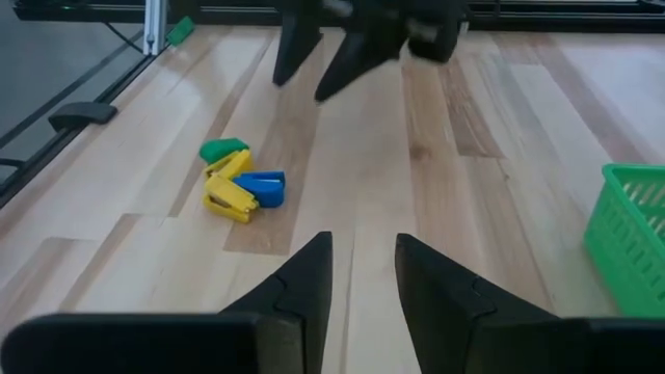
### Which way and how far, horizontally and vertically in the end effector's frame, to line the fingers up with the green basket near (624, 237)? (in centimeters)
right 15.2 centimeters; down 3.5 centimeters

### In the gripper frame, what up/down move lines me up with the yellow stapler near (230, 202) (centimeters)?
down 3.8 centimeters

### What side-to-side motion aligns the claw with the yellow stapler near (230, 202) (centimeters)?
left 8.4 centimeters

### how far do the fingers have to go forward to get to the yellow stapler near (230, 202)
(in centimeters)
12.7 centimeters

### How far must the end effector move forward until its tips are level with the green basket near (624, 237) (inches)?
2.8 inches

